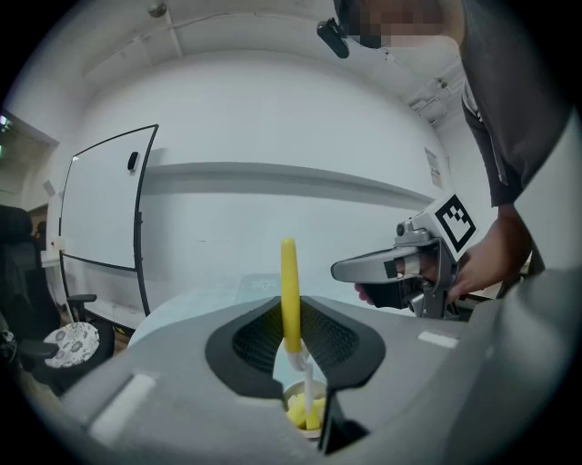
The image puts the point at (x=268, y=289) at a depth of 27.5 inches.
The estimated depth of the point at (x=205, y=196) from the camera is 35.1 inches.
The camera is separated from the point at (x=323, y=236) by 42.2 inches.
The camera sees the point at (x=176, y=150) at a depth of 27.9 inches.
